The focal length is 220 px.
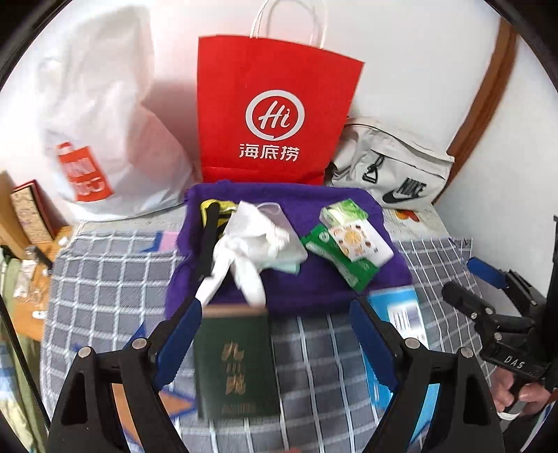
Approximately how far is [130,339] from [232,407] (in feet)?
0.521

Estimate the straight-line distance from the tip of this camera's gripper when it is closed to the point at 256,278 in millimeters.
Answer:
104

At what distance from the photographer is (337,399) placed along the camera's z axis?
21.1 centimetres

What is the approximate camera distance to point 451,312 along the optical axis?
0.305 m

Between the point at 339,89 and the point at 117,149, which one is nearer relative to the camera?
the point at 117,149

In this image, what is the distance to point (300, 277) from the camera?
30.1 cm

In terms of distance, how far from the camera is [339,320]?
0.276 meters

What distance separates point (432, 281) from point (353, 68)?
41.0 centimetres

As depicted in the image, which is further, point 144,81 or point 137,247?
point 137,247

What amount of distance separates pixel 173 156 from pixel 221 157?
0.080m

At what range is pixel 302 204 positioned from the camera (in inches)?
14.94

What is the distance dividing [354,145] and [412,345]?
14.91 inches

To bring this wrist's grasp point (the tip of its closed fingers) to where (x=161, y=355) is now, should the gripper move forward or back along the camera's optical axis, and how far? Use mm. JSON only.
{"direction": "back", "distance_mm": 68}

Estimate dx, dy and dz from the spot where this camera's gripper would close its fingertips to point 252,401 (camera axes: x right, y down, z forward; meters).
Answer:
(-0.021, 0.109, 0.024)

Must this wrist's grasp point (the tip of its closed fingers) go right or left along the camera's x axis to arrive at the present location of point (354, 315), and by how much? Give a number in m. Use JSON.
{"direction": "right", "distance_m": 0.041}

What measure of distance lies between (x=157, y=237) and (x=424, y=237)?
21.61 inches

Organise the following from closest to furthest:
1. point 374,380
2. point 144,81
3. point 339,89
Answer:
point 144,81 → point 374,380 → point 339,89

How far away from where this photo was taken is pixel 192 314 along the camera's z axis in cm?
9.5

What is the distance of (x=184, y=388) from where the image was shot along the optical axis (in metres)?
0.189

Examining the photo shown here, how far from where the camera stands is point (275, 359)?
23.5 centimetres

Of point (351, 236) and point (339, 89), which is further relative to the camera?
point (351, 236)

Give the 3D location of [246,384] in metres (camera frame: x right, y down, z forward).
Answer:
(-0.027, 0.129, 0.163)

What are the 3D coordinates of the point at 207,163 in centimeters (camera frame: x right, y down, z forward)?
(-11.4, -13.1, 32.8)

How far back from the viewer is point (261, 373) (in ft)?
0.564

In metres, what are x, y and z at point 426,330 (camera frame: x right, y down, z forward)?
(0.258, 0.151, 0.277)

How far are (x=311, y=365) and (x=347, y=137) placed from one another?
0.390m

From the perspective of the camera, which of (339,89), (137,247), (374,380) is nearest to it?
(374,380)
